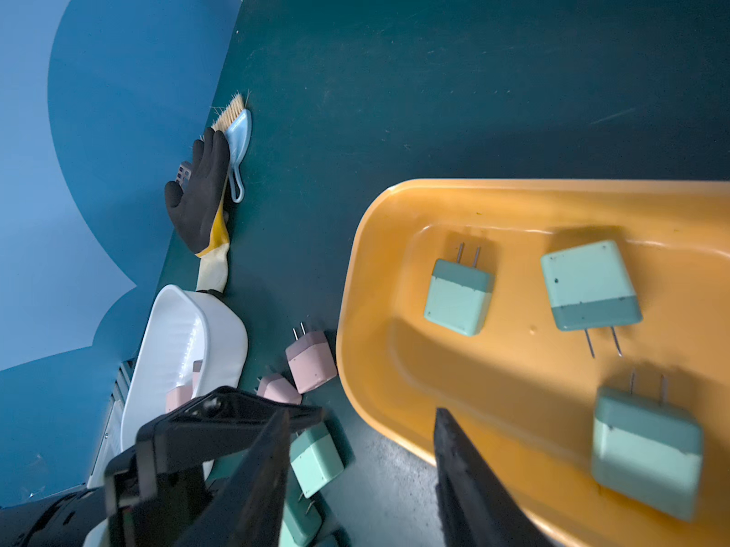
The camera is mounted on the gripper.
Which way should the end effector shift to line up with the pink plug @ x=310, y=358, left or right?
Left.
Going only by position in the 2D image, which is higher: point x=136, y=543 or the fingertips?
The fingertips.
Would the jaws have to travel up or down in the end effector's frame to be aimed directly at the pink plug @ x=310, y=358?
Down.
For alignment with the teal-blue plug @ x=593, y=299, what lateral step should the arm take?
Right: 5.2 inches.
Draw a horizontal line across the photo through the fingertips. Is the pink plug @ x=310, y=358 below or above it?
Above.
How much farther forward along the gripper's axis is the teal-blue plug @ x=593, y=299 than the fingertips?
~3.5 inches.
